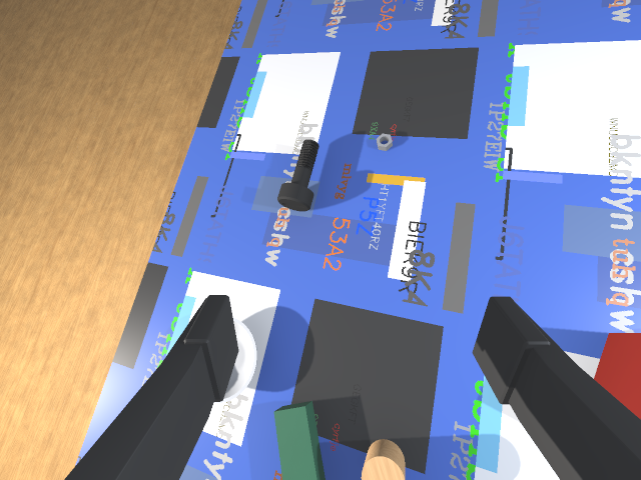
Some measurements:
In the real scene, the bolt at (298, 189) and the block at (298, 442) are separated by 23.7 cm, point to point.
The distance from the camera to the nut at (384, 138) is 34.8 cm.
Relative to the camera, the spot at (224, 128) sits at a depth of 41.9 cm.
